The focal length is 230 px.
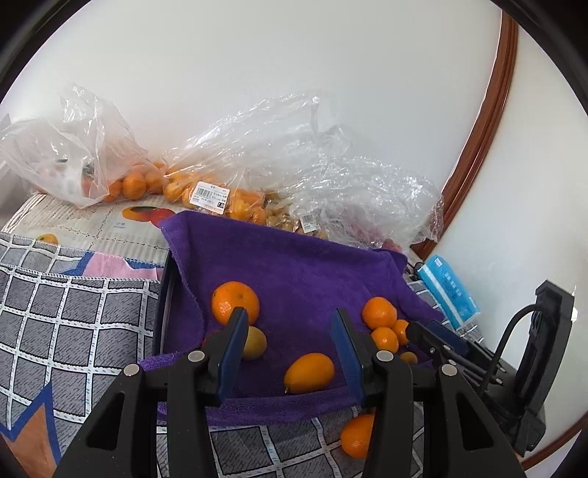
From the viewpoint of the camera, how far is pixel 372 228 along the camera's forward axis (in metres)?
0.38

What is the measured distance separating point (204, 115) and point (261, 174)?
0.15m

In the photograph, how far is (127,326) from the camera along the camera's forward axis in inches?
5.37

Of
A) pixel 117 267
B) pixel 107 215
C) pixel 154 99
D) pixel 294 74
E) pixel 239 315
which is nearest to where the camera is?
pixel 239 315

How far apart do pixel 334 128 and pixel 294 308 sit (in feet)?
1.15

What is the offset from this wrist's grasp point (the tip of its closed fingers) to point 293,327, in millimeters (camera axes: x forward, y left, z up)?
(81, -3, -35)

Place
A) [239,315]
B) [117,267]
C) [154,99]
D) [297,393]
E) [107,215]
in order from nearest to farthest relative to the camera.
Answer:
[239,315], [297,393], [117,267], [107,215], [154,99]

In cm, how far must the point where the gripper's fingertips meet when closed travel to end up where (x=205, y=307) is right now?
9.3

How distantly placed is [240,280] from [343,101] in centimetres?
37.8

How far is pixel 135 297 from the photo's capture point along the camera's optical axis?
15.9 centimetres

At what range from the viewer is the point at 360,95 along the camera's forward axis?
0.35m

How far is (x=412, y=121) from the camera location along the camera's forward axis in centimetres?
40.7

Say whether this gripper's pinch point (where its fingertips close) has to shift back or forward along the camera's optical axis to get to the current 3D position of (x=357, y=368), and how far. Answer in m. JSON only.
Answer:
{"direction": "back", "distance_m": 0.062}

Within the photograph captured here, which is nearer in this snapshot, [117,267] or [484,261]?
[117,267]

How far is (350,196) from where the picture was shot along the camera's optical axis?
13.48 inches

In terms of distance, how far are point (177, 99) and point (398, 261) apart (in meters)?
0.48

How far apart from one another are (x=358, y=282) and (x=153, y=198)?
13.14 inches

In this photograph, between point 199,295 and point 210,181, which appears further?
point 210,181

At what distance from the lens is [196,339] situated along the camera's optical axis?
0.15m

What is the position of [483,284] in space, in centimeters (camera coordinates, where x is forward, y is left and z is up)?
(45.9, -54.6, -8.0)

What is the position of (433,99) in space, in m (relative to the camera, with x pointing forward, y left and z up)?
(0.371, -0.354, 0.388)

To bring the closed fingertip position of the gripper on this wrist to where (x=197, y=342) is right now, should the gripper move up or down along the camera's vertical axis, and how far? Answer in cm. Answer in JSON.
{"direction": "down", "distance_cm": 3.1}

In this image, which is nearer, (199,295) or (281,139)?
(199,295)

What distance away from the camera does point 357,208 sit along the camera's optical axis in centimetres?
34.8

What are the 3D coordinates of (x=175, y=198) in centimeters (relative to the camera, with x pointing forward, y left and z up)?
(29.8, 17.1, 8.6)

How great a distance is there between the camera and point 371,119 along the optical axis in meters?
0.39

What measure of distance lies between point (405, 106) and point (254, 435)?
60.3 centimetres
